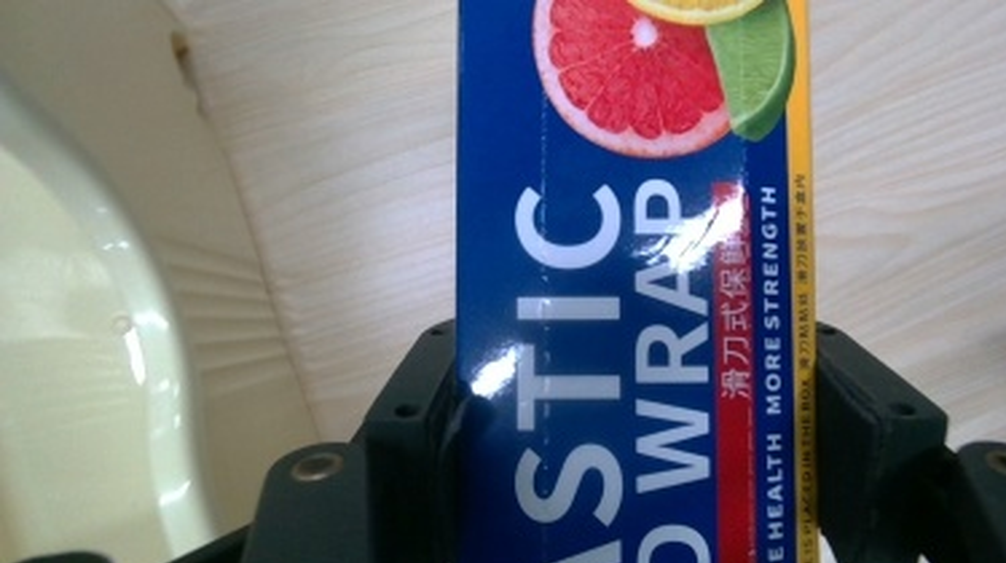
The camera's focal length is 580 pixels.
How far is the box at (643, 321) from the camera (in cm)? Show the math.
Actual size ≈ 5.1 cm
Edge pixels: (460, 321), (811, 321)
Apparent size = 811 − 460 = 351 px
Distance = focal length × actual size / apparent size = 580 × 5.1 / 351 = 8.4 cm
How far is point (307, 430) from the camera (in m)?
0.28
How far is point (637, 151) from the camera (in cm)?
8.6
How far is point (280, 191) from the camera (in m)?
0.29
